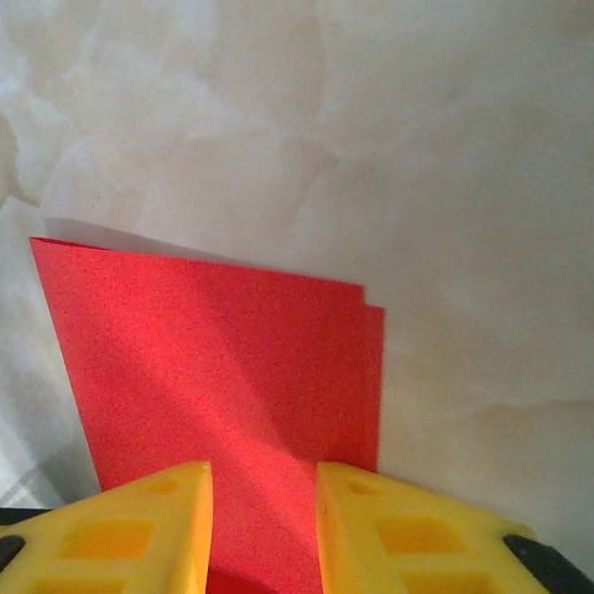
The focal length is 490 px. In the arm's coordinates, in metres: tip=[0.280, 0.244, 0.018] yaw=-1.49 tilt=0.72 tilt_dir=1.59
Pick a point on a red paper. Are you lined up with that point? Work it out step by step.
Red paper: pixel (241, 368)
Spot straight below the gripper: (289, 465)
Error right in the image ≈ -0.013 m
Error up in the image ≈ 0.018 m
Image right, in the arm's axes = (cos(yaw), sin(yaw)) = (cos(-1.49), sin(-1.49)) = (0.081, -0.997)
Image up, in the arm's axes = (-sin(yaw), cos(yaw)) = (0.997, 0.081)
Move = error right × image right + error up × image up = -0.013 × (0.081, -0.997) + 0.018 × (0.997, 0.081) = (0.017, 0.014) m
Target = tip + move = (0.280, 0.244) + (0.017, 0.014) = (0.297, 0.258) m
Length of the move = √(0.017² + 0.014²) = 0.022 m
Lined up (within 0.02 m)? 0.022 ≥ 0.02, so no
